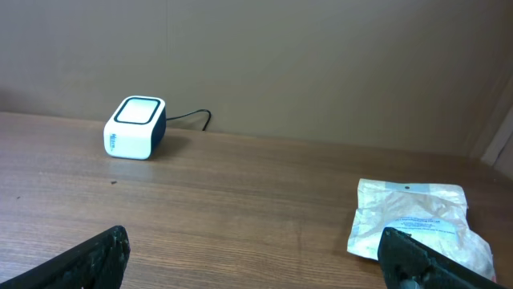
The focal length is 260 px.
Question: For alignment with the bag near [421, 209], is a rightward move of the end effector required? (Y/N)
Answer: Y

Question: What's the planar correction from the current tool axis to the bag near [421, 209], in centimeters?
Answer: right: 22.6 cm, then down: 15.5 cm

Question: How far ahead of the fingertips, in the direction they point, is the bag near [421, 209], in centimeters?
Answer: 21.2 cm

